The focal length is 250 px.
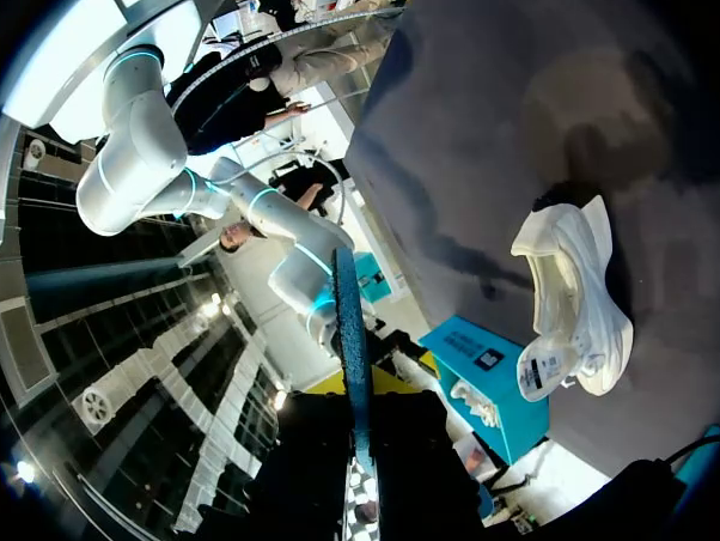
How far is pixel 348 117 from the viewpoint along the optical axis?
238.0cm

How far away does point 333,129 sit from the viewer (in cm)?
260.0

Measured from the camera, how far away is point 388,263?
1.542 m

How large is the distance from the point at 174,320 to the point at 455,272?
5.885 m

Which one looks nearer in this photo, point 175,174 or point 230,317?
point 175,174

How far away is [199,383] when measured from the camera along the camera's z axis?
4.170 m

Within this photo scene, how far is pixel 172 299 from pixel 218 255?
245.9 centimetres

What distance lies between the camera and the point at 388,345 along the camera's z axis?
37.2 centimetres

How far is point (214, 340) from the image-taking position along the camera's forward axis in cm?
552.4

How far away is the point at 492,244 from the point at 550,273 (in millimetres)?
185

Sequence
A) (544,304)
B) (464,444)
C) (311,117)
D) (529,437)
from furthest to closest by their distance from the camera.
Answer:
(311,117) > (464,444) > (529,437) > (544,304)

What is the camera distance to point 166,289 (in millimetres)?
4540

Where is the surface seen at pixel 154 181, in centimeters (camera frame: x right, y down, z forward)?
(-25.8, -11.1, 22.5)

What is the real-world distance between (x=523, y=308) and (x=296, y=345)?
310.16 inches

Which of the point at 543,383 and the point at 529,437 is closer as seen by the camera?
the point at 543,383

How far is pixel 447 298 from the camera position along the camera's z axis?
71.3 centimetres

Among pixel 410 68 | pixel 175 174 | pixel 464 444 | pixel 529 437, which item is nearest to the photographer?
pixel 175 174

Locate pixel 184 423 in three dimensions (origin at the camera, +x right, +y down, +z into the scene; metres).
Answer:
(-3.223, 2.792, 3.168)

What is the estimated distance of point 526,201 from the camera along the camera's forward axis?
28.1 centimetres

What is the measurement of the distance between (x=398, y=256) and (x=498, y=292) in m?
0.519

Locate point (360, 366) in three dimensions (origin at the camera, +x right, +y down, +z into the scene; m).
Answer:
(0.000, 0.032, 0.081)

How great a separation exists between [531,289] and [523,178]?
0.620ft

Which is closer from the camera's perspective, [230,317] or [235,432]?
[235,432]
